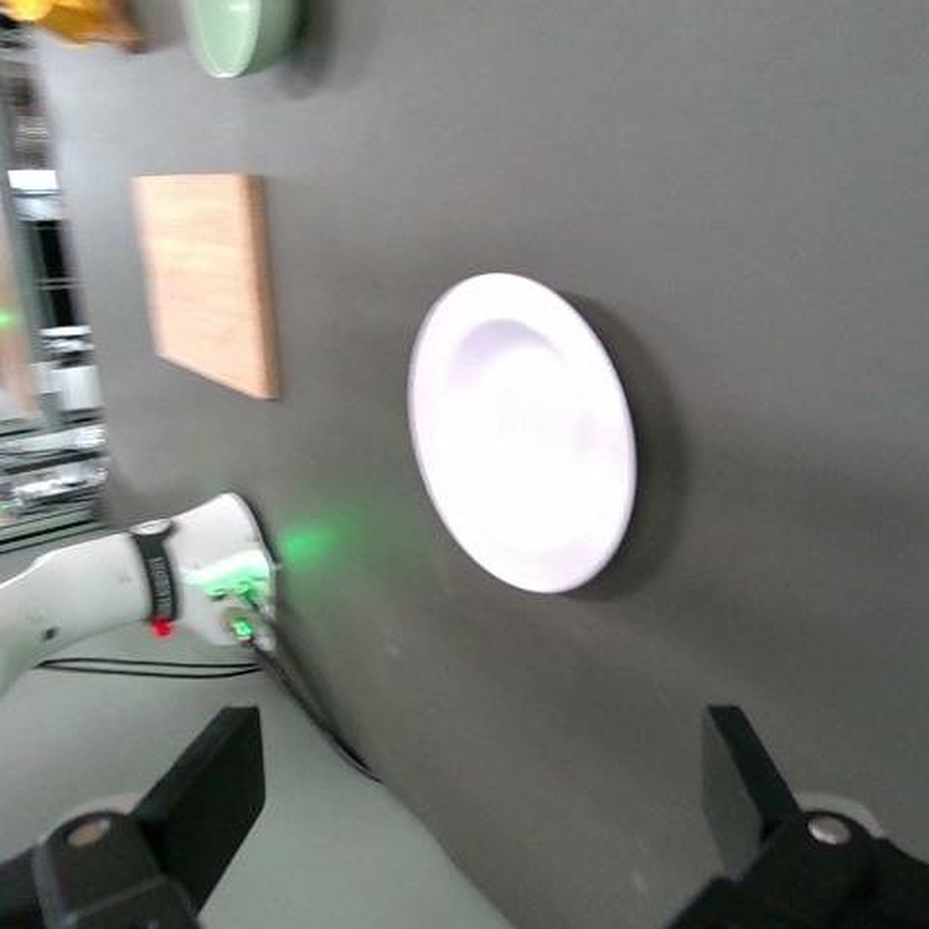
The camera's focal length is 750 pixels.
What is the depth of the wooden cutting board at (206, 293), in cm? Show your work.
True span: about 24.0 cm
Edge pixels: (195, 174), (214, 378)
Span in the image = sqrt((214 - 195)^2 + (378 - 174)^2) = 205 px
Depth = focal length * true span / span in the image = 750 * 24.0 / 205 = 87.8 cm
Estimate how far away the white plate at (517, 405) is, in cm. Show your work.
True span: about 21.6 cm
Edge pixels: (471, 279), (573, 587)
Span in the image = sqrt((573 - 471)^2 + (587 - 279)^2) = 324 px
Depth = focal length * true span / span in the image = 750 * 21.6 / 324 = 50.0 cm
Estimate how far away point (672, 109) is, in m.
0.40
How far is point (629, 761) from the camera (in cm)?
53.7
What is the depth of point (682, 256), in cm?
41.5
